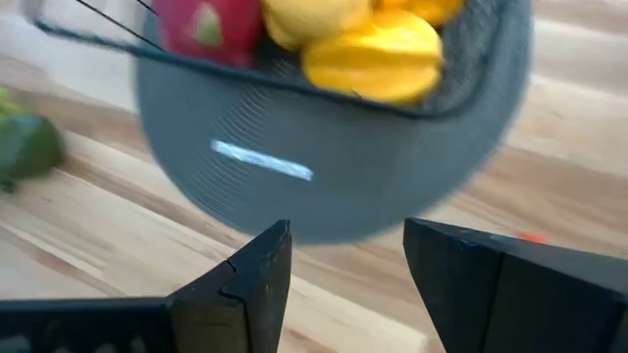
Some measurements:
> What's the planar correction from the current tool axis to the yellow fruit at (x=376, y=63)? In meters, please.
Move the gripper 0.03 meters right and 0.05 meters up.
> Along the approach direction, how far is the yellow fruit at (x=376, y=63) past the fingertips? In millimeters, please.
Something like 174 millimeters.
